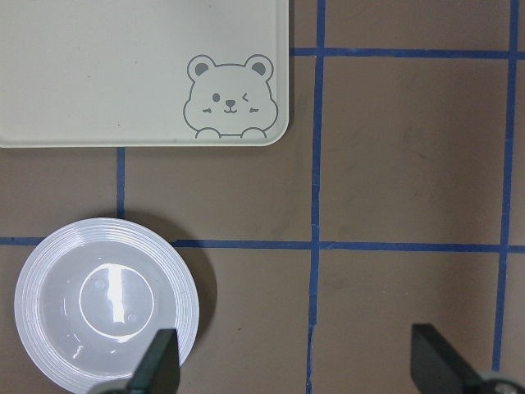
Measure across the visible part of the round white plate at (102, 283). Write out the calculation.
True span ≈ 22.1 cm
Opposite edges: (17, 326), (190, 274)
Span in the image = sqrt((190 - 17)^2 + (326 - 274)^2) = 181 px
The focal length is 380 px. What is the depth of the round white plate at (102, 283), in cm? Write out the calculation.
Depth = focal length * true span / span in the image = 380 * 22.1 / 181 = 46.4 cm
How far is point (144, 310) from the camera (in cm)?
48.0
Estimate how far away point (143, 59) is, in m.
0.465
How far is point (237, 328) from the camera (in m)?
0.486
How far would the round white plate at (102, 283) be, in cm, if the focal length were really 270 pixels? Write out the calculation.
Depth = focal length * true span / span in the image = 270 * 22.1 / 181 = 33.0 cm
